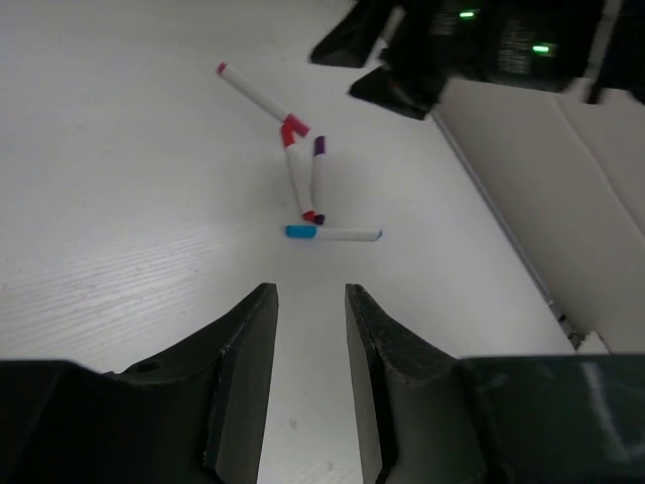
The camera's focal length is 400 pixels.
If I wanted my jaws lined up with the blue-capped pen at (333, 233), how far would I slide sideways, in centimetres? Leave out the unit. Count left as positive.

-1.5

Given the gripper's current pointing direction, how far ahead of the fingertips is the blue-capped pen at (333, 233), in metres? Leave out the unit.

0.202

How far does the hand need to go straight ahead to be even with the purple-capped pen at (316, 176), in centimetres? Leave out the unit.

26.7

